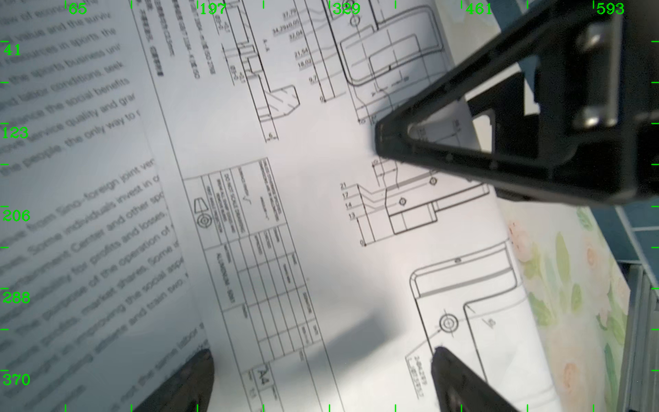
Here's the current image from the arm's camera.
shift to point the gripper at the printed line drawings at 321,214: 0.2 centimetres to the right; 4.0 centimetres up
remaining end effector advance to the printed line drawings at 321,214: 4.3 centimetres
